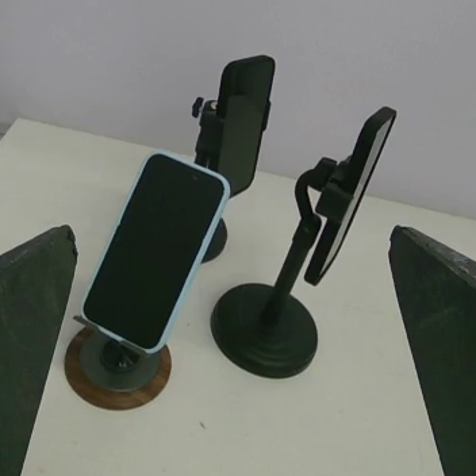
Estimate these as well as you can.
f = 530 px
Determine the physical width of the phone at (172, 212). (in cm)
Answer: 7.4 cm.
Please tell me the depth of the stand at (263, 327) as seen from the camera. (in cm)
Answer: 52.6 cm.
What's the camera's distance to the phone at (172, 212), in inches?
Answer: 16.4 in.
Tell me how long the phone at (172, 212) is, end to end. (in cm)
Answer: 14.8 cm.
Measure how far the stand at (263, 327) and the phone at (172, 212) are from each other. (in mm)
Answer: 180 mm.
